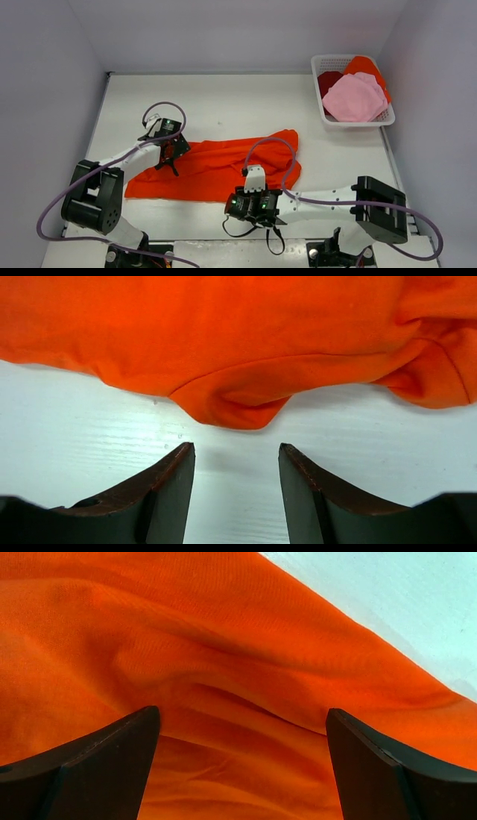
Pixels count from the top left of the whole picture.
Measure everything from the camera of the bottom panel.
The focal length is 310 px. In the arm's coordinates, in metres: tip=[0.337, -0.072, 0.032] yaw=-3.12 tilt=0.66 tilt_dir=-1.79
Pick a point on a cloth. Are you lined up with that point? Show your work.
Cloth: pixel (200, 625)
Spot straight below the gripper: (236, 702)
Error right in the image ~ -0.017 m
Error up in the image ~ 0.040 m
Image right, in the arm's axes = (cos(yaw), sin(yaw)) = (cos(-3.12), sin(-3.12)) = (-1.000, -0.022)
Image up, in the arm's axes = (-sin(yaw), cos(yaw)) = (0.022, -1.000)
Move = error right * image right + error up * image up = -0.017 * (-1.000, -0.022) + 0.040 * (0.022, -1.000) = (0.018, -0.040) m
New position = tip + move = (0.337, -0.072) + (0.018, -0.040) = (0.355, -0.112) m
Length of the move = sqrt(0.018**2 + (-0.040)**2) = 0.044 m
Lined up (within 0.02 m)? 0.044 >= 0.02, so no
